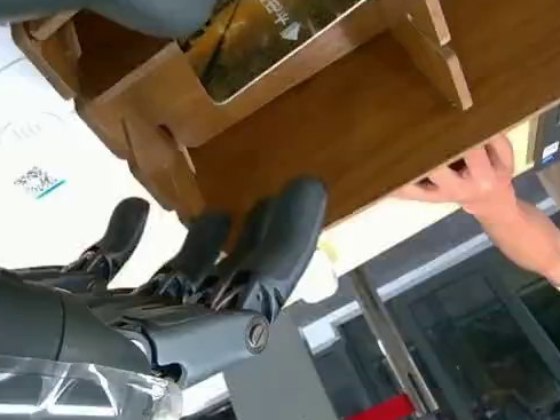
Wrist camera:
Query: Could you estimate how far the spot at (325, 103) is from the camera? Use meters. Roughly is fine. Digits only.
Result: 0.21
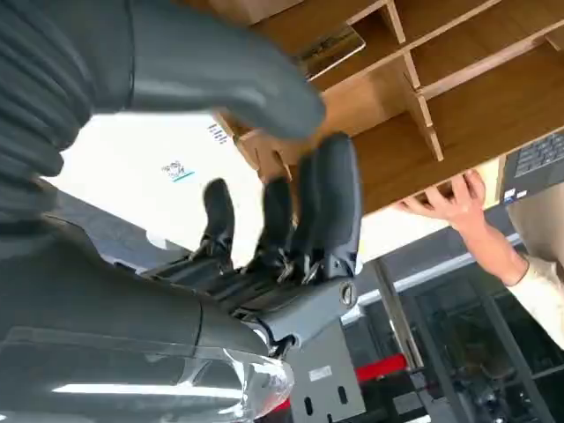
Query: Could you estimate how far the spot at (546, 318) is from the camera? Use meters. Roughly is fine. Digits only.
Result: 0.72
